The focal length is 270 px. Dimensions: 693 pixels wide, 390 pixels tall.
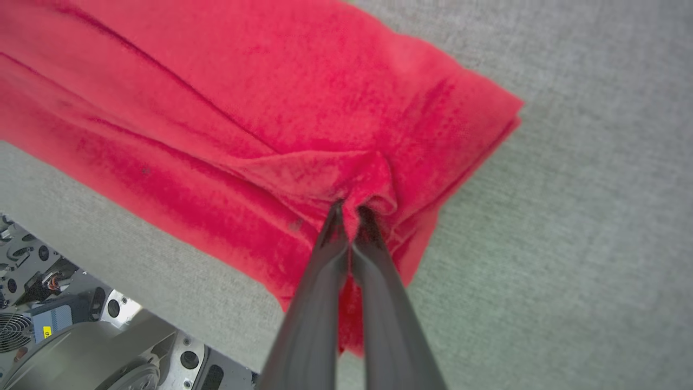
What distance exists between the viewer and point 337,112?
0.098 meters

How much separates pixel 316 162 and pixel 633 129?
0.109 meters

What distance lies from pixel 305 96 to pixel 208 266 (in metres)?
0.088

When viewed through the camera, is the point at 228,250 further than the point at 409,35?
Yes

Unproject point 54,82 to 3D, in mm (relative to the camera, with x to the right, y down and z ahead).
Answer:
(-131, -49, 112)

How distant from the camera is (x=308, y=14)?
9.6cm

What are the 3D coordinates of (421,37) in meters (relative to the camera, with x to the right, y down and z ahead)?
(0.027, -0.054, 0.092)

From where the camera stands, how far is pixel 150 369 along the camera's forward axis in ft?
1.019

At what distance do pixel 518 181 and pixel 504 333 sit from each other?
58 mm

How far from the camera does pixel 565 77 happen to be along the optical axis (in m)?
0.086

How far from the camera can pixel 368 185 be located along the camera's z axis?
9.0cm

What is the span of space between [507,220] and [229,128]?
11.1 centimetres

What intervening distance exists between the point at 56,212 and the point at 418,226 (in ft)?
0.628

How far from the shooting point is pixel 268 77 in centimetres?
10.2

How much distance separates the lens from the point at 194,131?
10.6 cm

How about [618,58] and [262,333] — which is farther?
[262,333]

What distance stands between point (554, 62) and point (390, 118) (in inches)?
2.29

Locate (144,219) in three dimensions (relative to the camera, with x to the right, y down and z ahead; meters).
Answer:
(-0.090, 0.013, 0.117)

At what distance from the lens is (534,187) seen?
9.1 centimetres

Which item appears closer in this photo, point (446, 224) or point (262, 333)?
point (446, 224)

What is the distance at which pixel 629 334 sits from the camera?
89mm
